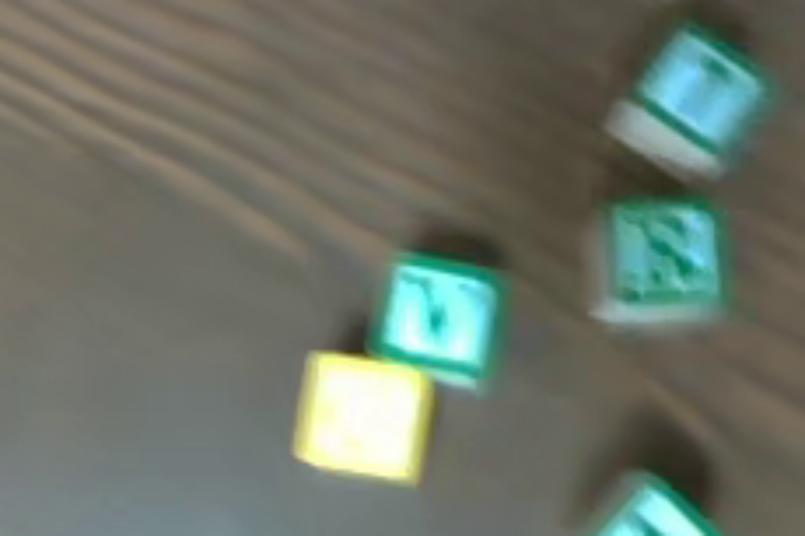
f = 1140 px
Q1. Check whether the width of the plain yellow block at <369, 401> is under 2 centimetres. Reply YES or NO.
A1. NO

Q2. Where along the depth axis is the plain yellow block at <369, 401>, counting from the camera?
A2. About 30.9 centimetres

